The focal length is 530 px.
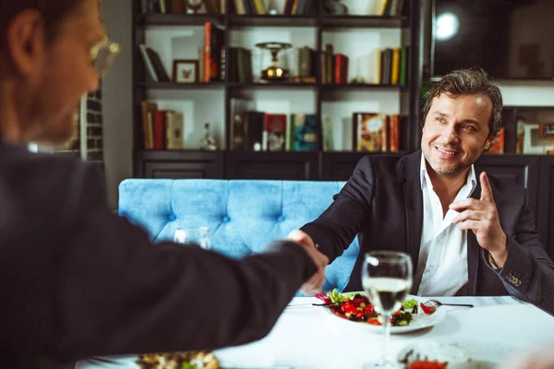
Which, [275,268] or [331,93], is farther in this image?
[331,93]

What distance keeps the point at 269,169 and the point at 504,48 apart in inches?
75.7

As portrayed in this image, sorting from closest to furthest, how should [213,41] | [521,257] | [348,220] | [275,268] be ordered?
1. [275,268]
2. [521,257]
3. [348,220]
4. [213,41]

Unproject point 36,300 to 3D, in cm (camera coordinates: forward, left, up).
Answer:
(60, 27, -13)

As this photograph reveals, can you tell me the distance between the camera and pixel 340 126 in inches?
158

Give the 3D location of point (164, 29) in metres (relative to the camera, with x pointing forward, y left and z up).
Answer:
(3.99, 0.85, 1.18)

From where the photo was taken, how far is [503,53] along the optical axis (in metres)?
3.82

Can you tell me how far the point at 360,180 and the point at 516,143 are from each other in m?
2.57

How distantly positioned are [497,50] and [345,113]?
1174 mm

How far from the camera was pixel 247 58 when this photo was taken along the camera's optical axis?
3828 millimetres

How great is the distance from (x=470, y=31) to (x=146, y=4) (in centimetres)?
232

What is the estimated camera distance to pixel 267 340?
3.27 feet

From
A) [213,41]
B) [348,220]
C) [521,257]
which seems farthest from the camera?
[213,41]

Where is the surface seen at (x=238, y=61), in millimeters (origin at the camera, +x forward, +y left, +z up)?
(3754, 274, 881)

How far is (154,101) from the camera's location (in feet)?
13.3

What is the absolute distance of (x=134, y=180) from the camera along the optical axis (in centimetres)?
186

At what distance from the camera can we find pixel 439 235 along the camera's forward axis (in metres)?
1.65

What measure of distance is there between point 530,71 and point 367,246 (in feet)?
9.32

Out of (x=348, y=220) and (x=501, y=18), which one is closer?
(x=348, y=220)

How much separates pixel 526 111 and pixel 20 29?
4.09m

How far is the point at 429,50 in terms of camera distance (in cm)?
382

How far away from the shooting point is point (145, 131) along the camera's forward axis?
379 centimetres

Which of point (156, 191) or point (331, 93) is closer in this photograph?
point (156, 191)
